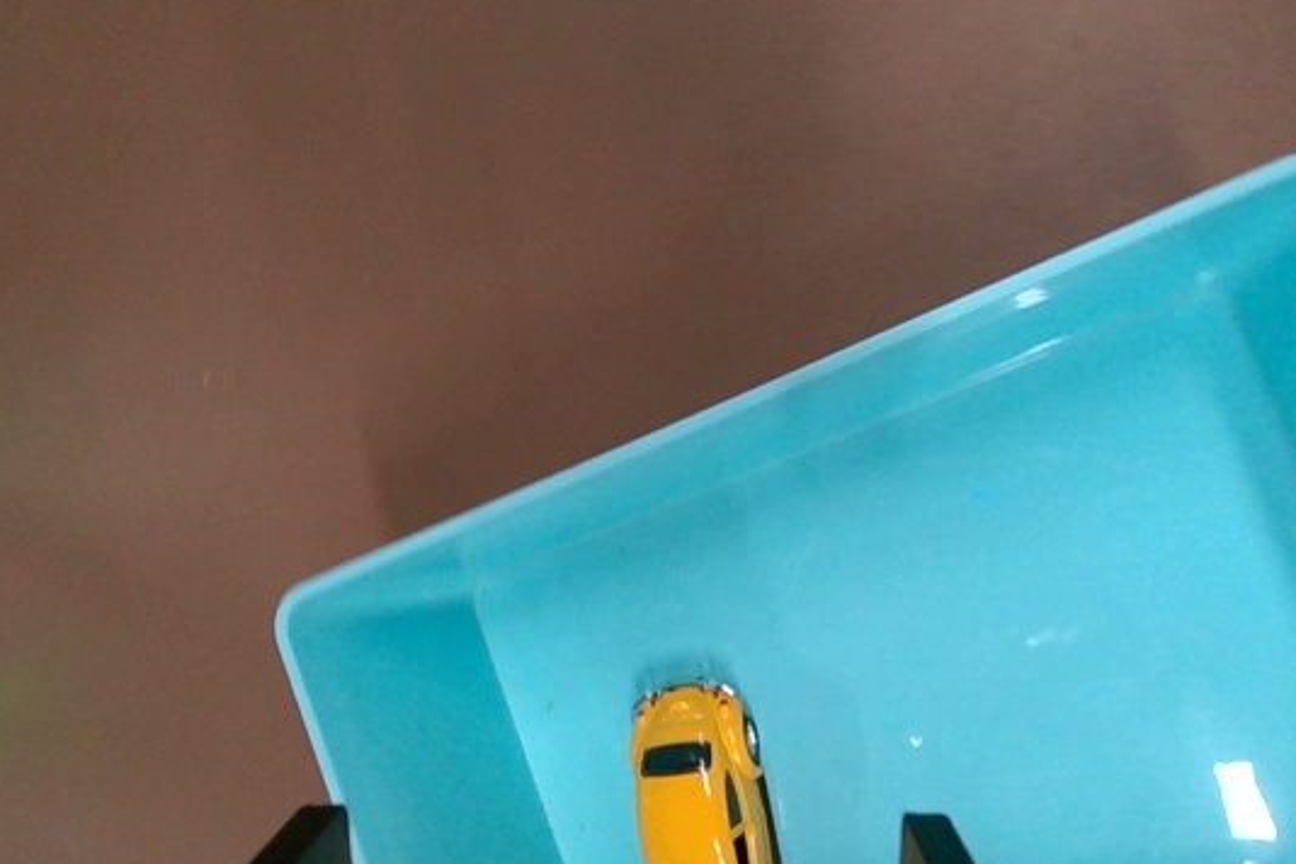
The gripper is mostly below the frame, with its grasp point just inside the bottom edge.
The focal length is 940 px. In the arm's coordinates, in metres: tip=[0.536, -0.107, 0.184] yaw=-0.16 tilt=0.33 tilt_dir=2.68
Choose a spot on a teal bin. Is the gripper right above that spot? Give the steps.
Teal bin: pixel (1081, 566)
Going straight down, the gripper lands at: (816, 646)
Offset right in the picture: about 0.088 m
Offset up in the picture: about 0.029 m
Picture right, in the arm's axes = (cos(yaw), sin(yaw)) = (cos(-0.16), sin(-0.16)) = (0.987, -0.159)
Picture up, in the arm's axes = (-sin(yaw), cos(yaw)) = (0.159, 0.987)
Move = offset right * picture right + offset up * picture up = 0.088 * (0.987, -0.159) + 0.029 * (0.159, 0.987) = (0.091, 0.015) m
Target = tip + move = (0.536, -0.107) + (0.091, 0.015) = (0.627, -0.092) m
Length of the move = sqrt(0.091^2 + 0.015^2) = 0.092 m
Lined up (within 0.02 m)? 0.092 >= 0.02, so no
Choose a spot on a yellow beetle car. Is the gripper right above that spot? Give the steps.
Yellow beetle car: pixel (702, 802)
Going straight down, the gripper lands at: (816, 646)
Offset right in the picture: about -0.035 m
Offset up in the picture: about -0.049 m
Picture right, in the arm's axes = (cos(yaw), sin(yaw)) = (cos(-0.16), sin(-0.16)) = (0.987, -0.159)
Picture up, in the arm's axes = (-sin(yaw), cos(yaw)) = (0.159, 0.987)
Move = offset right * picture right + offset up * picture up = -0.035 * (0.987, -0.159) + (-0.049) * (0.159, 0.987) = (-0.042, -0.043) m
Target = tip + move = (0.536, -0.107) + (-0.042, -0.043) = (0.494, -0.150) m
Length of the move = sqrt((-0.042)^2 + (-0.043)^2) = 0.060 m
Lined up (within 0.02 m)? 0.060 >= 0.02, so no
